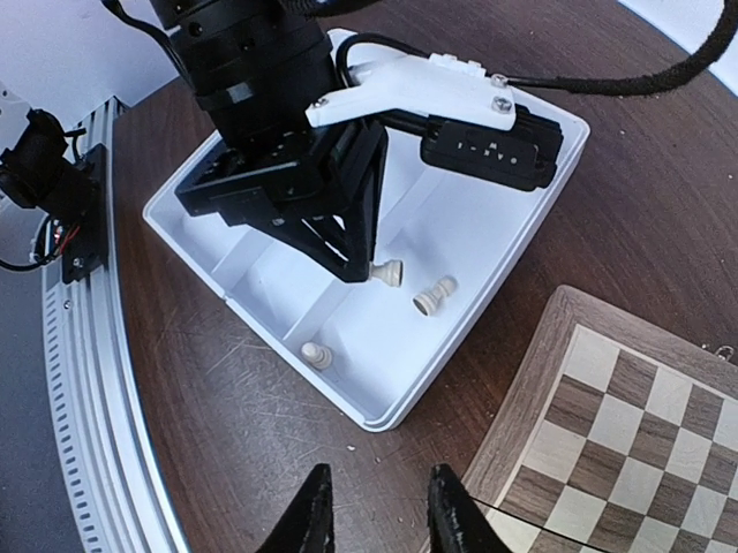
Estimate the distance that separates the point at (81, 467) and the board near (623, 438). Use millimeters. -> 431 mm
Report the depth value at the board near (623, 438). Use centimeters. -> 18.7 cm
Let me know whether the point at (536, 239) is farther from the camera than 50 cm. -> no
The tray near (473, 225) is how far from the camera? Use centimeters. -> 28.2 cm
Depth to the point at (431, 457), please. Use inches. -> 9.0 in
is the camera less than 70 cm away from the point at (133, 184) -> yes
